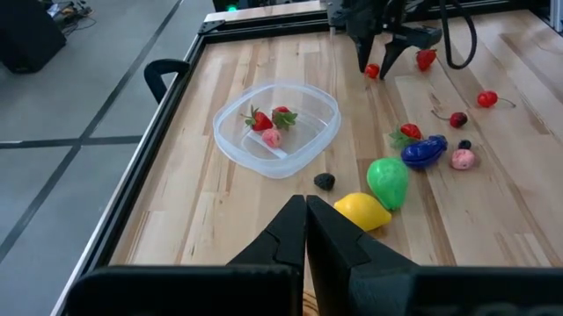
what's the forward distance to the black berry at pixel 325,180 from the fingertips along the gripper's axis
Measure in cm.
25.3

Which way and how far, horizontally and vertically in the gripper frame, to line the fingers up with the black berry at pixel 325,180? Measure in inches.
right: 1.8 / down: 3.9

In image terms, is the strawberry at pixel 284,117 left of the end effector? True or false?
True.

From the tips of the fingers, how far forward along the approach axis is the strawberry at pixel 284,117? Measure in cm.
37.7

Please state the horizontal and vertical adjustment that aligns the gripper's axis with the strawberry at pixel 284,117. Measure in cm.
left: 1.0 / down: 3.8

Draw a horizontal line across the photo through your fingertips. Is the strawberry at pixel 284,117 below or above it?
Above.

